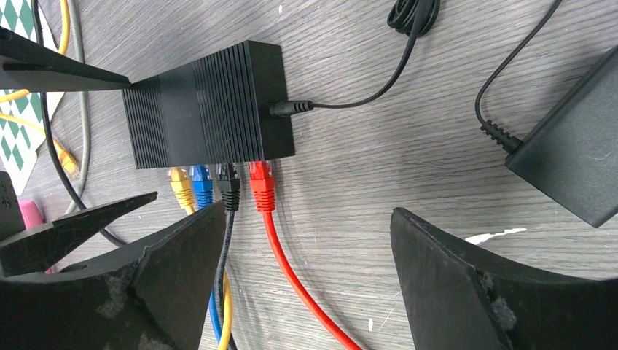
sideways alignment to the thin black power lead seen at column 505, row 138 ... Right: 78 mm.
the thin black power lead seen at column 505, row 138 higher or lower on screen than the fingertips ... Higher.
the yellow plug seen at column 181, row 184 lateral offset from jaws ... Left: 96 mm.
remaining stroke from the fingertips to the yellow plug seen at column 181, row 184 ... 65 mm.
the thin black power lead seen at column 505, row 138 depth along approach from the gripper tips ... 6 mm.
